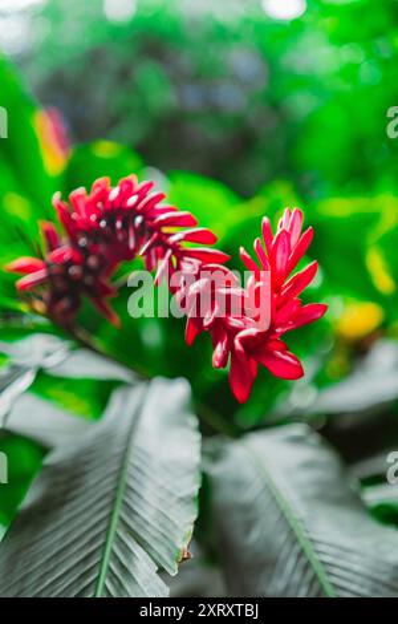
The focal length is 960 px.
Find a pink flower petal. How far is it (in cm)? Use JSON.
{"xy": [279, 361], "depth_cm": 58.6}
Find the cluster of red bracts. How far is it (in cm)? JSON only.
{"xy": [167, 252], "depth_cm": 61.5}
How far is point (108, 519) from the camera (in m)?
0.650
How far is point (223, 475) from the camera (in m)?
0.779
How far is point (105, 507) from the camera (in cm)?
66.1
